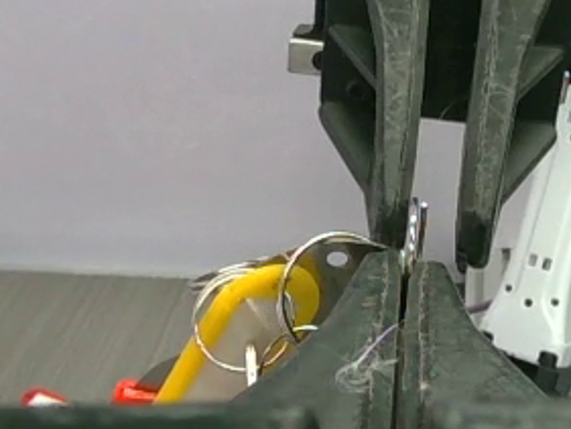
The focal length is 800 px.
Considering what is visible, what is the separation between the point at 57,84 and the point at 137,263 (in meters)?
0.225

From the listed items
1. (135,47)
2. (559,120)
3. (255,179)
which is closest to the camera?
(559,120)

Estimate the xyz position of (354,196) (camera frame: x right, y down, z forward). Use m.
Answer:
(0.076, -0.020, 0.866)

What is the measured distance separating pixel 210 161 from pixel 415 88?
0.727 m

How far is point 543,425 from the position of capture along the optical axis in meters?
0.034

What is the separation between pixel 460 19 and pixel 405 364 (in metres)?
0.132

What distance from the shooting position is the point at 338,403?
0.269ft

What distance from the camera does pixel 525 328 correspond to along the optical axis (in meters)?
0.531

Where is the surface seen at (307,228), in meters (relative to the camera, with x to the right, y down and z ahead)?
(0.027, 0.016, 0.902)

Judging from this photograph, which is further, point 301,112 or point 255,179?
point 255,179

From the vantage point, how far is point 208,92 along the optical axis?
2.736ft

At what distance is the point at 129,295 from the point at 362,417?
0.834m

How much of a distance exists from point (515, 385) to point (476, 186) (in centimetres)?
7.3

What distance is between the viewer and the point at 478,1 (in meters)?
0.197

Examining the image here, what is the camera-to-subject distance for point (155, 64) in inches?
32.63

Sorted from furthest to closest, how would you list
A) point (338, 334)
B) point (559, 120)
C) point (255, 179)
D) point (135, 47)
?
point (255, 179) → point (135, 47) → point (559, 120) → point (338, 334)

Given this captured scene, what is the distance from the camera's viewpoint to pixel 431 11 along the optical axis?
0.667 ft

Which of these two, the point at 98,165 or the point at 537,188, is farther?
the point at 98,165

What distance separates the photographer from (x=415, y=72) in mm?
163

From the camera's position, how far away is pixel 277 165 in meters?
0.865

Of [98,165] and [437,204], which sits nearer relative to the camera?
[437,204]

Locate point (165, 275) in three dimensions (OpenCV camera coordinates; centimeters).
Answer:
(-13.1, 6.8, 92.9)

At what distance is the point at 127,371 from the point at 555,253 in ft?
1.455
